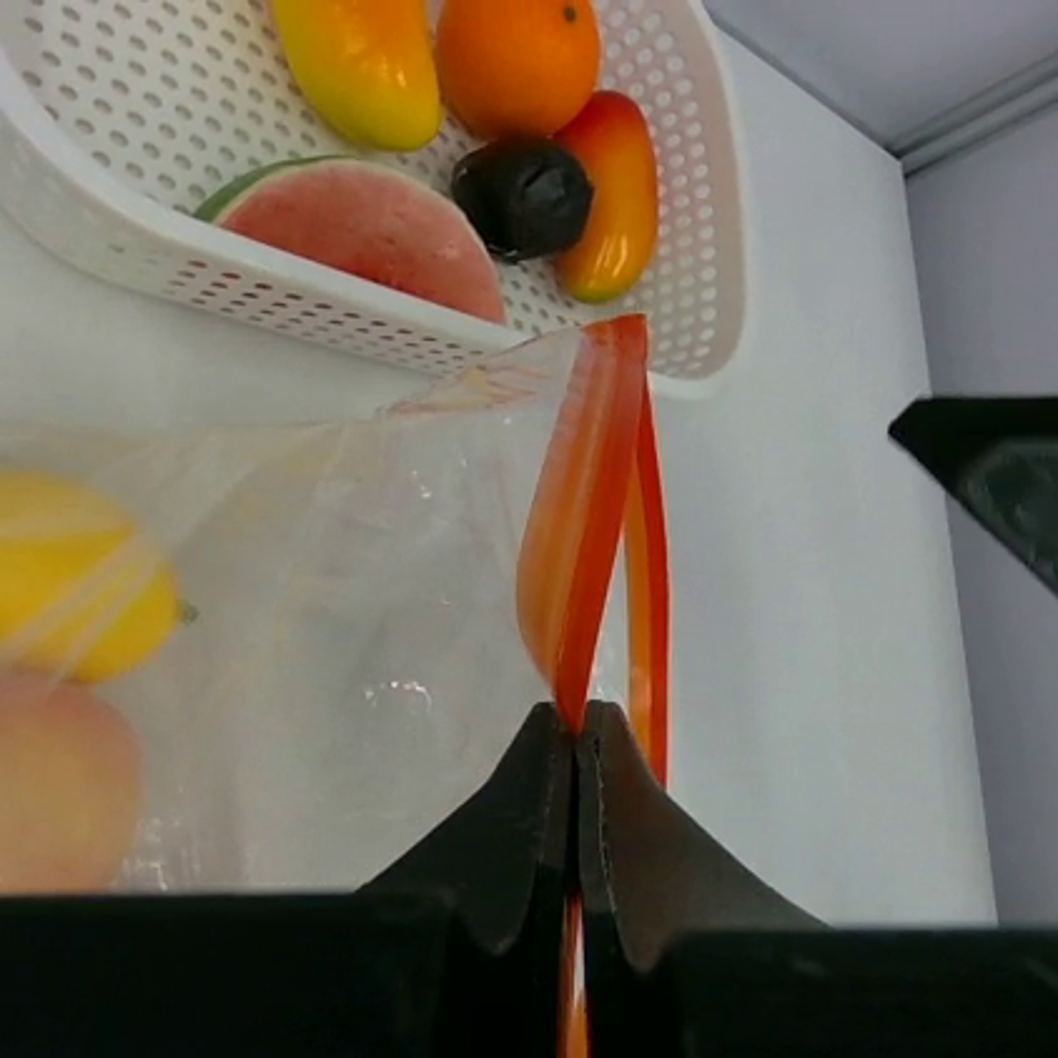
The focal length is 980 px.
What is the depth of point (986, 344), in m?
0.81
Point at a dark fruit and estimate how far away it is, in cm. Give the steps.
Position in the image: (520, 189)
Endpoints: (497, 140), (553, 252)
Span in the image = sqrt((553 - 497)**2 + (252 - 140)**2) = 125 px
True span ~ 5.3 cm
Depth = focal length * true span / span in the image = 980 * 5.3 / 125 = 41.6 cm
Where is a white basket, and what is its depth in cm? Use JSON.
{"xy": [109, 111], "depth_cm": 35.9}
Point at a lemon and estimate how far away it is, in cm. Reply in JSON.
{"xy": [13, 565], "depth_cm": 29.4}
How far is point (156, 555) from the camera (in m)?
0.34
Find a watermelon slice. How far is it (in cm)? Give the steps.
Position in the image: (352, 214)
Endpoints: (243, 176), (489, 262)
Span in the image = sqrt((489 - 243)**2 + (262 - 176)**2) = 261 px
True span ~ 10.7 cm
Depth = focal length * true span / span in the image = 980 * 10.7 / 261 = 40.2 cm
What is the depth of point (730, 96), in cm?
49.9
